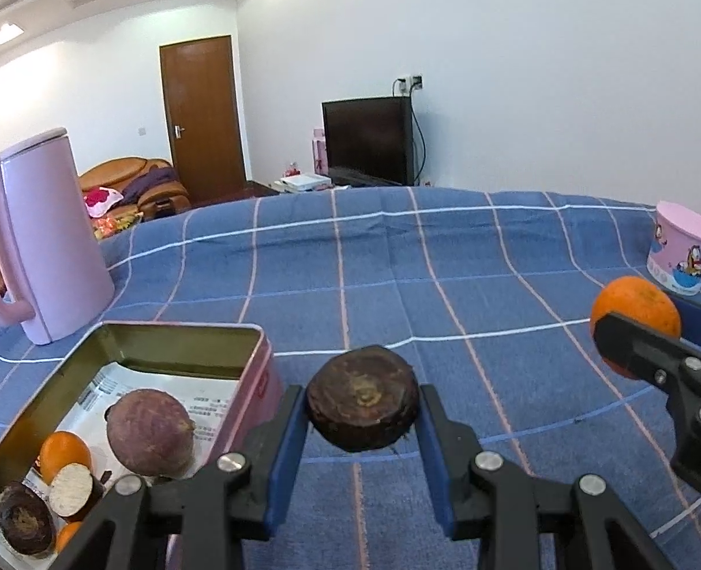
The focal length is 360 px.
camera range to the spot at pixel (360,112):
170 centimeters
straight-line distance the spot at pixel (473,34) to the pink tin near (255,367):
153 centimeters
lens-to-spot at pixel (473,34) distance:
111 centimeters
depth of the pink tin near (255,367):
18 centimeters
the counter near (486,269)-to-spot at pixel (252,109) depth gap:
319 centimeters
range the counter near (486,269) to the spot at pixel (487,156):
118 centimeters
